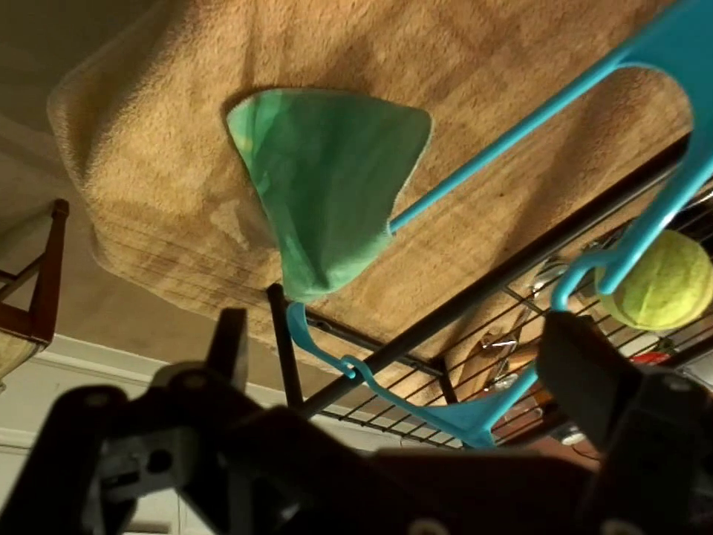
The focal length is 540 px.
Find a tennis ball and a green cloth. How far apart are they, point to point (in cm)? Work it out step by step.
Tennis ball: pixel (662, 296), depth ≈ 31.9 cm
Green cloth: pixel (329, 143), depth ≈ 38.5 cm
Difference across the image ≈ 21.6 cm
Depth difference = 38.5 - 31.9 = 6.6 cm
Straight-line distance = √(difference across the image² + depth difference²) = √(21.6² + 6.6²) = 22.6 cm
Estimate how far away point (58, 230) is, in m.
1.39
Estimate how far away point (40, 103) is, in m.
1.24
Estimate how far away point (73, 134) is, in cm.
42.9
